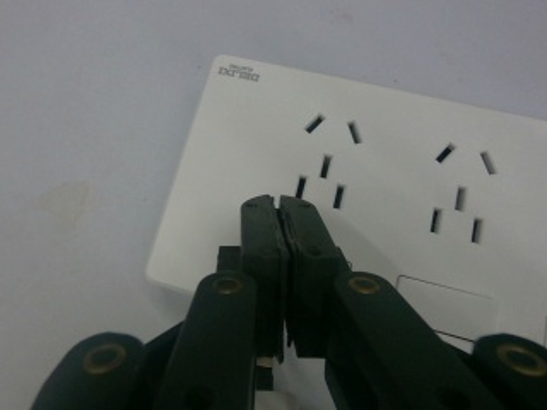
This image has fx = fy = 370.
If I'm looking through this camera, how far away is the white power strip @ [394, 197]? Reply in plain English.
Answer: The white power strip @ [394, 197] appears at a camera distance of 12.5 cm.
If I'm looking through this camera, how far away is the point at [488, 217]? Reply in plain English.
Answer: The point at [488, 217] appears at a camera distance of 12.4 cm.
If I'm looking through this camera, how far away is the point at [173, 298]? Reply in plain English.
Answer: The point at [173, 298] appears at a camera distance of 14.0 cm.
